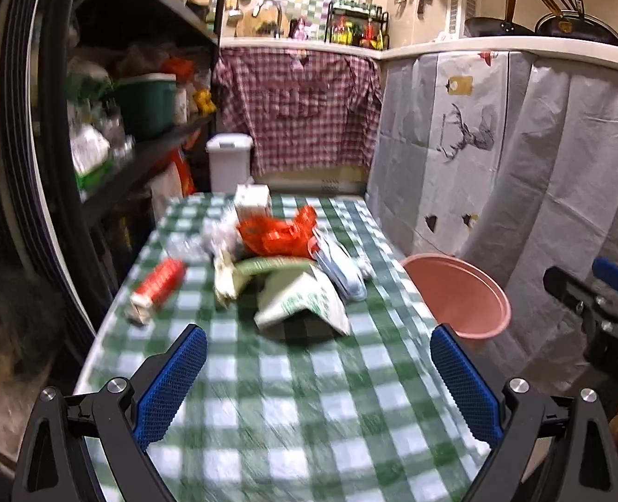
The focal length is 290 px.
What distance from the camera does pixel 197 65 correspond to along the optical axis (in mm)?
1059

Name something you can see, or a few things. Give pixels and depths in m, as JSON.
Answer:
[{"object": "small carton", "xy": [252, 199], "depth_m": 0.416}, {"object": "green checked table", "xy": [282, 388], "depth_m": 0.281}, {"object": "red box", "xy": [158, 287], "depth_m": 0.359}, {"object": "pink bin", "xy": [458, 296], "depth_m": 0.599}, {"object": "hanging plaid shirt", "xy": [296, 106], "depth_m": 1.261}, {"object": "red plastic bag", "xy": [275, 233], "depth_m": 0.426}]

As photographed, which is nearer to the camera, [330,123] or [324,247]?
[324,247]

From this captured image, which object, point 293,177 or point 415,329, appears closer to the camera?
point 415,329

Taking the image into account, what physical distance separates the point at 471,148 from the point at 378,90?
782mm

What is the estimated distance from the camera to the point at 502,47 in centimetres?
43.9

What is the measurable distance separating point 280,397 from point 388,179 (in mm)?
1102

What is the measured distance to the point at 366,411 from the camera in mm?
260

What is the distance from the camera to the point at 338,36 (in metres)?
1.425

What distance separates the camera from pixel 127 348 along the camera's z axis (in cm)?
28.9

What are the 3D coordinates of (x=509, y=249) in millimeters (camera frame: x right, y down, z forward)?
(457, 0, 534)

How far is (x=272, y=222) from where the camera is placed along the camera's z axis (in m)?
0.436

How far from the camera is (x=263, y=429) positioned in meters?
0.237

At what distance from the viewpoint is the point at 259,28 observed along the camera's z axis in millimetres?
1295

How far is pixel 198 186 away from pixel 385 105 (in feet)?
3.203

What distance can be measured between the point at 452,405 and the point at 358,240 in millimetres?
366

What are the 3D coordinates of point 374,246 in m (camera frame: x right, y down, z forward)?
(0.126, -0.008, 0.542)

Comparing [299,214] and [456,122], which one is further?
[456,122]
